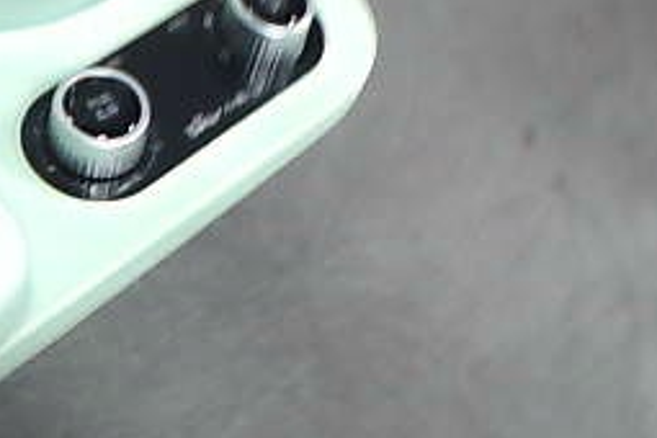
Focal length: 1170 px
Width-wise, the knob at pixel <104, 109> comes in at 1.3 inches.
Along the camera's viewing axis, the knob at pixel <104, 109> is 15.5 inches out.
